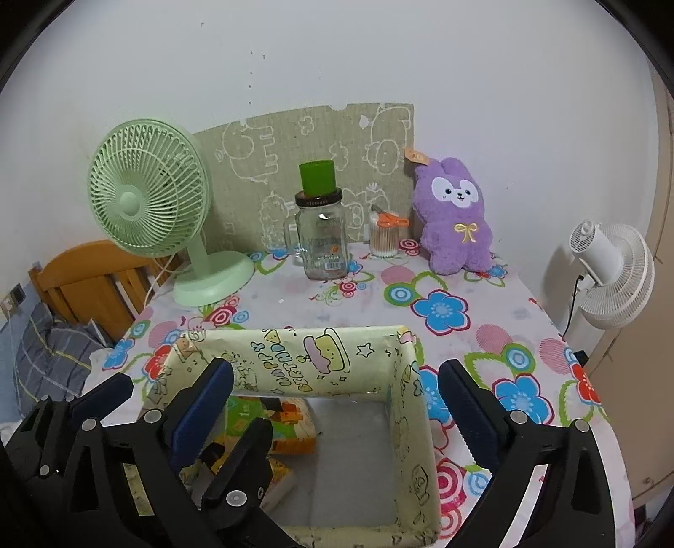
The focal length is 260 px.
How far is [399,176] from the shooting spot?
46.1cm

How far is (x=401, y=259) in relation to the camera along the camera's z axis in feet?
1.499

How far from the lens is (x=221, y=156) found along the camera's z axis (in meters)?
0.432

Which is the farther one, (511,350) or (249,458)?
(511,350)

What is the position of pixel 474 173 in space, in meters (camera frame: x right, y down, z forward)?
(0.289, -0.239, 0.446)

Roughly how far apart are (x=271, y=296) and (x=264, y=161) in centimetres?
26.4

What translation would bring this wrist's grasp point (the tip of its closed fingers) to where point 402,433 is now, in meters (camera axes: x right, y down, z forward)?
(0.044, 0.060, 0.020)

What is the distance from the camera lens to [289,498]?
0.158 m

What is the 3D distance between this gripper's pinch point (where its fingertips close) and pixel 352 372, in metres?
0.085

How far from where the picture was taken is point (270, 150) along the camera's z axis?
43.2 centimetres

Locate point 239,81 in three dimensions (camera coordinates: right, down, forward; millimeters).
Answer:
(-178, -387, 344)

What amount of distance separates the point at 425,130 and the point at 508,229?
31.0 centimetres

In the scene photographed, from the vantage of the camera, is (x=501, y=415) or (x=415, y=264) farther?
(x=415, y=264)

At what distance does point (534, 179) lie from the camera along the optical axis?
1.422ft

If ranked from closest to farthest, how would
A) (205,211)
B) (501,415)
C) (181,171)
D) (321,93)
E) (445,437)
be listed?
(501,415) < (445,437) < (181,171) < (205,211) < (321,93)

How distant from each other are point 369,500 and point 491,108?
2.098ft

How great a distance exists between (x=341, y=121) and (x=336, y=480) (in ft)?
1.694

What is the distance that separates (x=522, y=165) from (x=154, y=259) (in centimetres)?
87.0

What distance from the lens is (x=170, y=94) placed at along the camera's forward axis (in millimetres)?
334

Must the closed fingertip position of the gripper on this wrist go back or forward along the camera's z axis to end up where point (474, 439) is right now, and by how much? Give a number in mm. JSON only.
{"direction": "back", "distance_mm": 59}

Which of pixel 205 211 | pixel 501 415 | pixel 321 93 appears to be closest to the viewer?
pixel 501 415

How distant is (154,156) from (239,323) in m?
0.259

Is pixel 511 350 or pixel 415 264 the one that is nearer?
pixel 511 350

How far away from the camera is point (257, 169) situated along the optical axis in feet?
1.483

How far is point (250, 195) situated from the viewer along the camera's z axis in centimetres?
48.2

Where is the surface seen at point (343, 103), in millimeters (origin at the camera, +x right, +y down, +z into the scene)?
(14, -333, 382)

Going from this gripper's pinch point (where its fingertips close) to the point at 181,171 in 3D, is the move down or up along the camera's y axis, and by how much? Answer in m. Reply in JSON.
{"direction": "up", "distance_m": 0.182}
